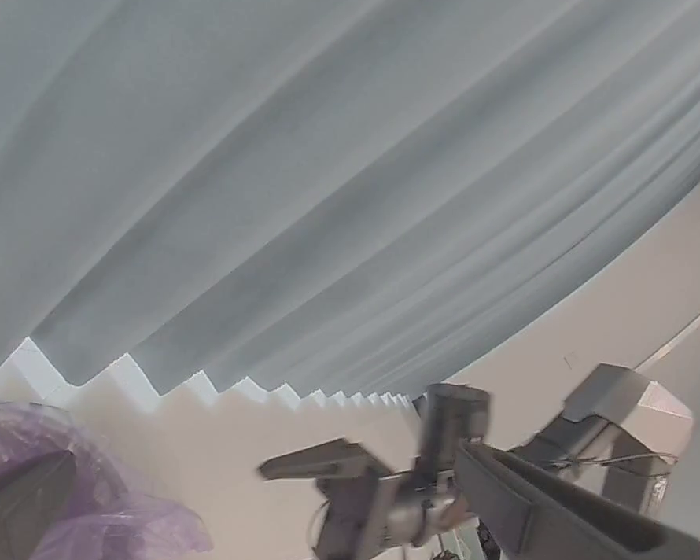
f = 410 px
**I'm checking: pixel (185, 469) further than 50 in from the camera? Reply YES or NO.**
NO

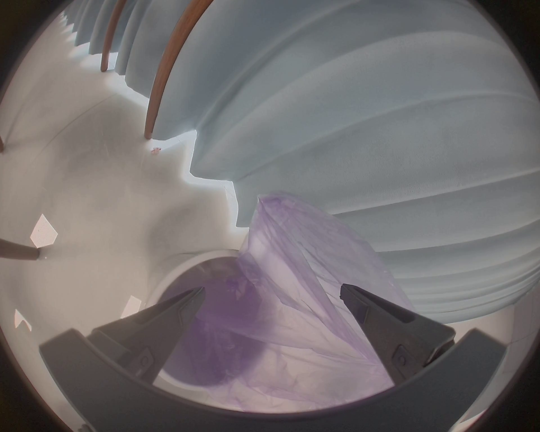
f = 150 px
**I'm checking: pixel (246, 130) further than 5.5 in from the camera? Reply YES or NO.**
YES

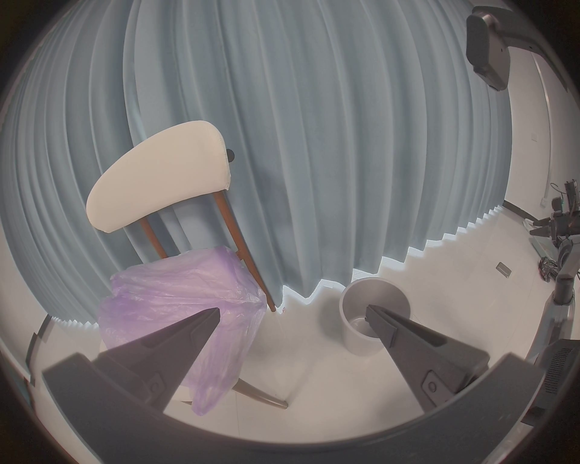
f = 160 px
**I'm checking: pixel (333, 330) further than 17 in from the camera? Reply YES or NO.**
YES

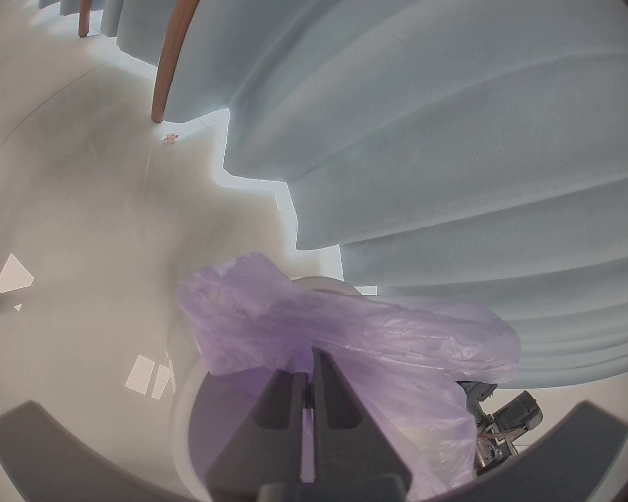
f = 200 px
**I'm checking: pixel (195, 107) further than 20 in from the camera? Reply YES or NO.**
NO

